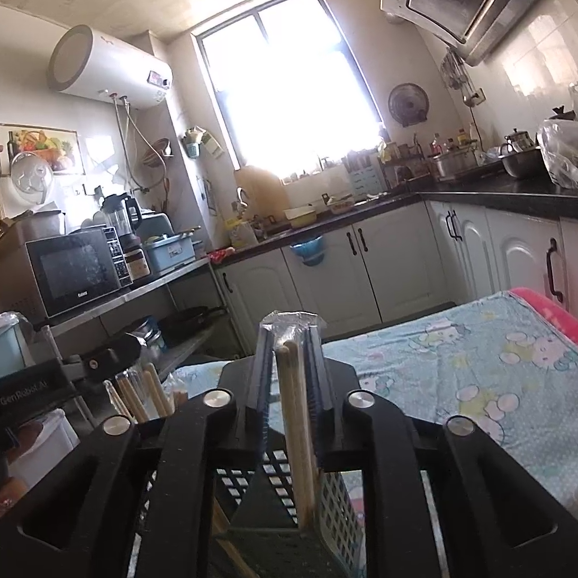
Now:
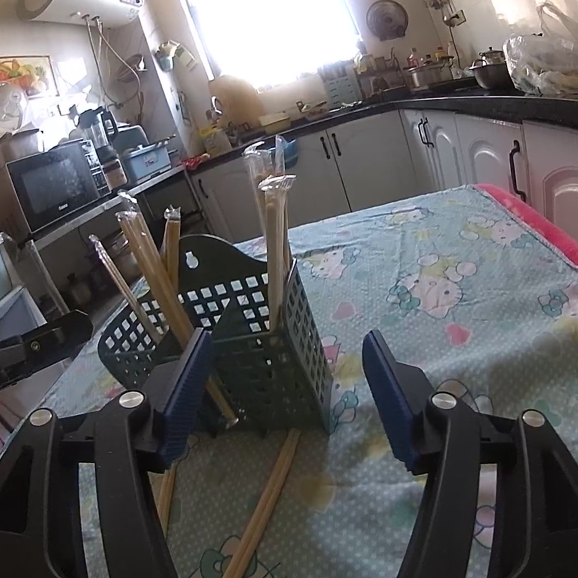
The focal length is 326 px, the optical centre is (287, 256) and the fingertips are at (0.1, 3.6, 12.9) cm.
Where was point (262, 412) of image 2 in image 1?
[285, 575]
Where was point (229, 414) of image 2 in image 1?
[250, 573]
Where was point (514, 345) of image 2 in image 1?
[556, 497]
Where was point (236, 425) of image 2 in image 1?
out of view
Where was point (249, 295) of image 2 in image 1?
[276, 466]
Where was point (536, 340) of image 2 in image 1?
out of view
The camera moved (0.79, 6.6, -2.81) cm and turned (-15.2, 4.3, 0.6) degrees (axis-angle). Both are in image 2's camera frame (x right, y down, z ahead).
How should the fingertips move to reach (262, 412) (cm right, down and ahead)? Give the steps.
In image 1: (285, 575)
Lens distortion: too large to triangulate
Depth ≈ 23.7 cm
Right of the camera ≈ -2.0 cm
Down from the camera ≈ 12.3 cm
Offset = (right, down, depth) - fingertips = (-2.0, 12.3, 23.7) - (0.1, 3.6, 12.9) = (-2.1, 8.7, 10.8) cm
Would closing now pinch that exact spot? no
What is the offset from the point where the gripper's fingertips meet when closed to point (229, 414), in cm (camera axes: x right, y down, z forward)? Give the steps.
In image 1: (250, 573)
Lens distortion: too large to triangulate
Depth ≈ 24.4 cm
Right of the camera ≈ -4.8 cm
Down from the camera ≈ 13.0 cm
Offset = (right, down, depth) - fingertips = (-4.8, 13.0, 24.4) - (0.1, 3.6, 12.9) = (-4.9, 9.4, 11.5) cm
Would closing now pinch that exact spot? no
